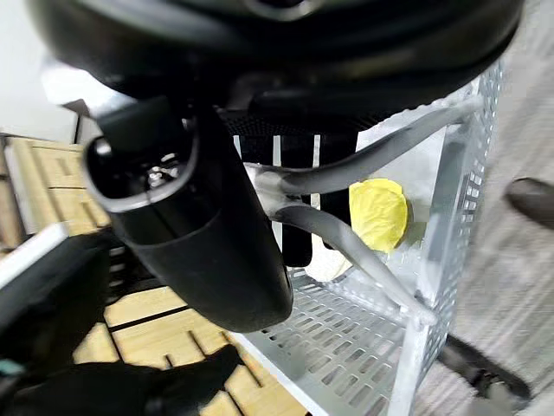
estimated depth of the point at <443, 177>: 6.8 inches.
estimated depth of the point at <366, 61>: 1.9 inches.
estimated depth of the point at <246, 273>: 2.6 inches.
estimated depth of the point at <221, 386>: 6.7 inches.
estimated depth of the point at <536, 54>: 18.6 inches.
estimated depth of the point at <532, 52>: 18.7 inches.
